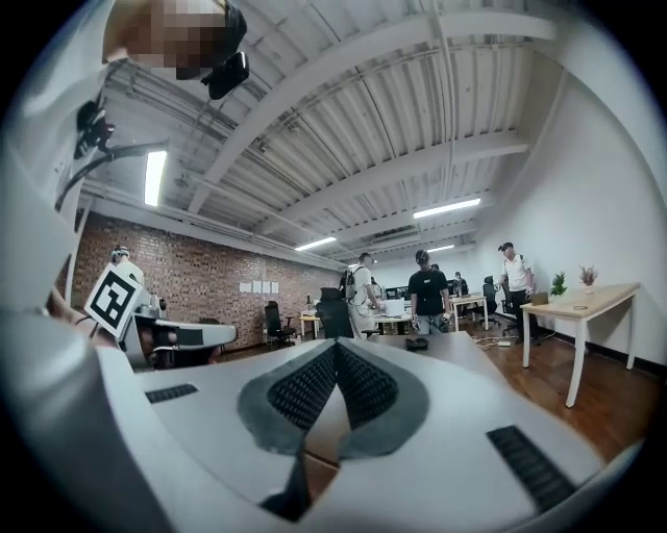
<question>Tell me the distance between the surface at x=243, y=345 and the surface at x=359, y=153. Report lengths in metres.</question>
<answer>Around 4.31 meters.</answer>
<question>For this image, determine the depth of the surface at x=293, y=283. Report lengths in metres.</question>
<answer>Around 4.76 meters.</answer>
<question>How far does the surface at x=293, y=283 sit from the surface at x=351, y=196? Report lengths in metres.</question>
<answer>Around 3.35 meters.</answer>
<question>I'd like the distance from the camera to the surface at x=351, y=196. Report lengths in metres.</question>
<answer>Around 2.36 meters.</answer>
<question>From the surface at x=199, y=301, how far is the surface at x=232, y=175? Report lengths in metres.</question>
<answer>Around 2.42 meters.</answer>
<question>Compute the depth of the surface at x=232, y=175 in camera coordinates. Report lengths in metres.</question>
<answer>Around 2.02 meters.</answer>
<question>camera distance: the surface at x=359, y=153 less than the surface at x=243, y=345? True or false?</question>
<answer>True.</answer>
<question>How much extra distance from the camera does the surface at x=356, y=232 have compared with the surface at x=199, y=301? Report lengths in metres.</question>
<answer>Around 1.58 meters.</answer>
